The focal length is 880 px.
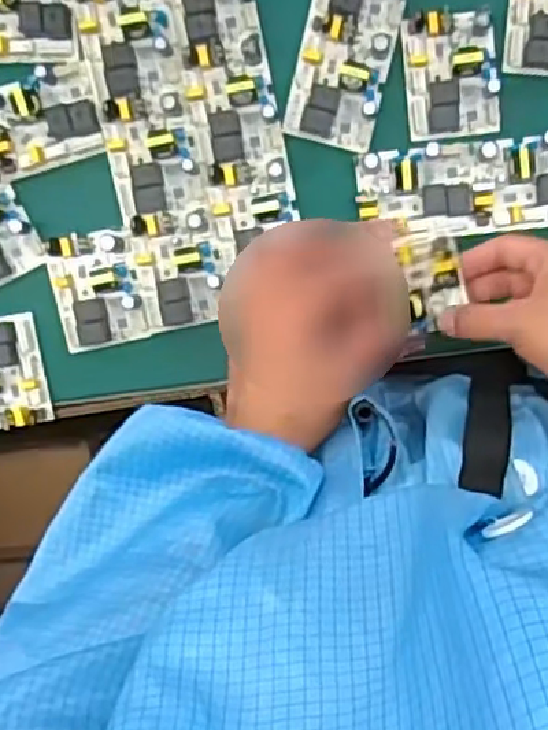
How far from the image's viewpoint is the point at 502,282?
549 millimetres

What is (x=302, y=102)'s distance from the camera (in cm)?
63.4

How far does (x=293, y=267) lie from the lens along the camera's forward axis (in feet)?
1.712

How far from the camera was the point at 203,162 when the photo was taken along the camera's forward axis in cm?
64.3

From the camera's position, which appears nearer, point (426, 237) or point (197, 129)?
point (426, 237)

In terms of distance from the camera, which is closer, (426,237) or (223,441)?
(223,441)

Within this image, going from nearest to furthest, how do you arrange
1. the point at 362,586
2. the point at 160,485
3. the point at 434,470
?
the point at 362,586 < the point at 434,470 < the point at 160,485

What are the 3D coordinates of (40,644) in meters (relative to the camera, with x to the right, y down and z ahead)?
(-0.115, 0.138, 0.435)

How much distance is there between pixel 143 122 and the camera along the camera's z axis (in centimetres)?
64.7

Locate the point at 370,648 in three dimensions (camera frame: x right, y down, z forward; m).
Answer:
(0.033, 0.098, 0.295)

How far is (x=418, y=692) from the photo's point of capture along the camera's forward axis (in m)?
0.270

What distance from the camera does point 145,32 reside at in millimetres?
644

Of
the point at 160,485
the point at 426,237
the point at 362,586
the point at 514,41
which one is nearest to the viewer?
the point at 362,586

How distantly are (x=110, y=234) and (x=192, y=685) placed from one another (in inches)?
16.65

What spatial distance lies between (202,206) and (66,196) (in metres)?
0.099

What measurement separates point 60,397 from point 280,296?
0.238 meters

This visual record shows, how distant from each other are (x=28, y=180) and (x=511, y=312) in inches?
14.51

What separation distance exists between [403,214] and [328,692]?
0.413 metres

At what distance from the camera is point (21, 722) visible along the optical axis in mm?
365

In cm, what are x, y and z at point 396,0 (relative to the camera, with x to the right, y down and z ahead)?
(8.5, -24.8, 62.2)

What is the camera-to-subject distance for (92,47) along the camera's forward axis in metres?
0.649

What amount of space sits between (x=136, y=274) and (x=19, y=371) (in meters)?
0.116
